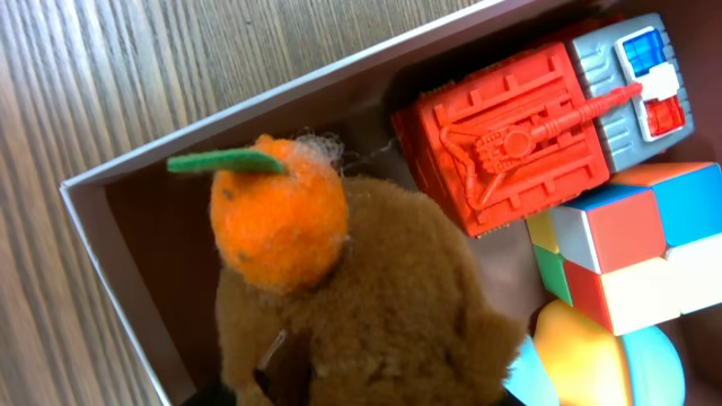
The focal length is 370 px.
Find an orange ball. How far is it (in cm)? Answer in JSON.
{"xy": [279, 213], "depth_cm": 6.7}
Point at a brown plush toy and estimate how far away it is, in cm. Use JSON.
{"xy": [359, 325], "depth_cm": 7.2}
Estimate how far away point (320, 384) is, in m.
0.070
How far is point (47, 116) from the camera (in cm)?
17.2
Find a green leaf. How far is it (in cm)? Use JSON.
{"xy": [241, 159], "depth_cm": 6.6}
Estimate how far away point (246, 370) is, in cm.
6.6
